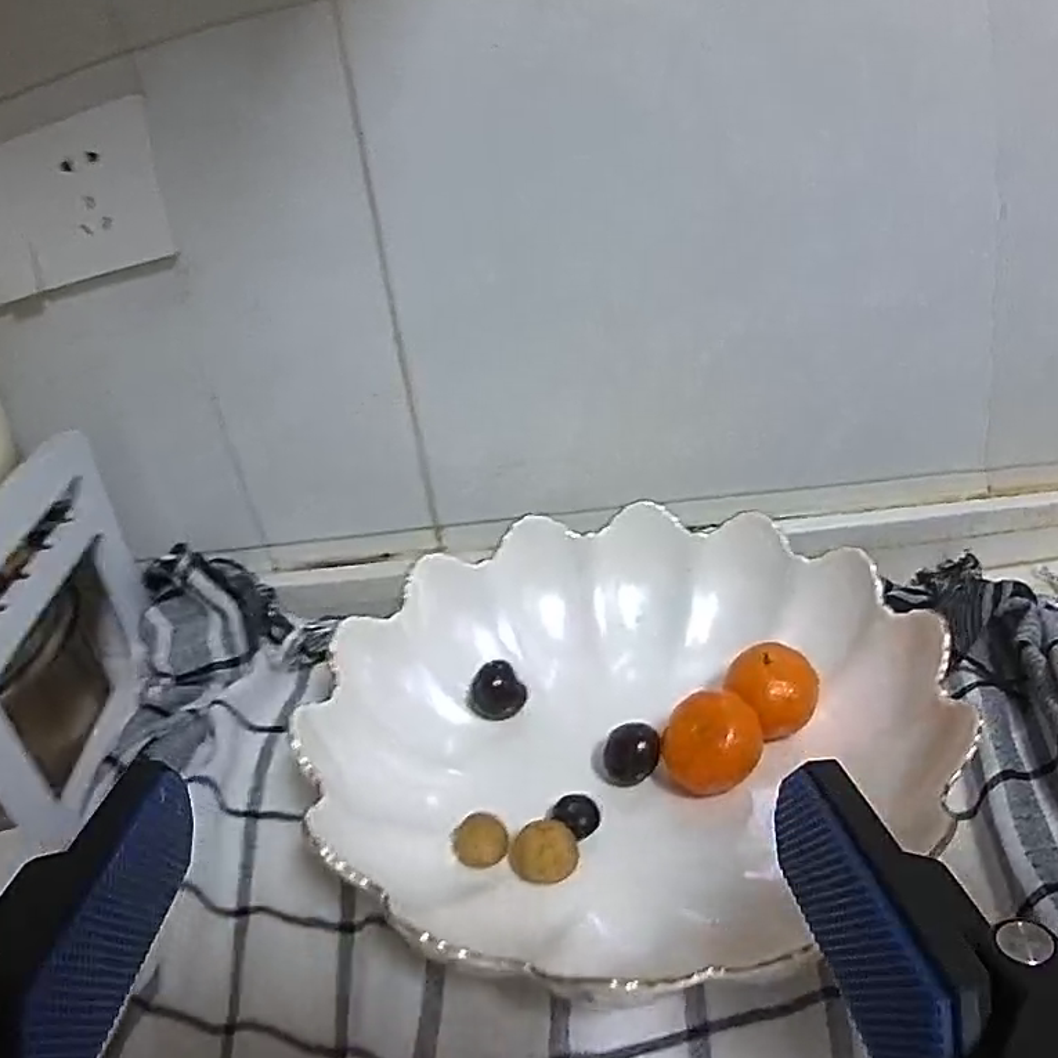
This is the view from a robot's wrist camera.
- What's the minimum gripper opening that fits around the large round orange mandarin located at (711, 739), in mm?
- 46 millimeters
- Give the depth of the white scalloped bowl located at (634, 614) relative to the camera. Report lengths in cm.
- 45.0 centimeters
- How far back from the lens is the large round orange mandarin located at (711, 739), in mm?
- 344 millimeters
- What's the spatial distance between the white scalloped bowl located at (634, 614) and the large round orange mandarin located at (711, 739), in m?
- 0.116 meters
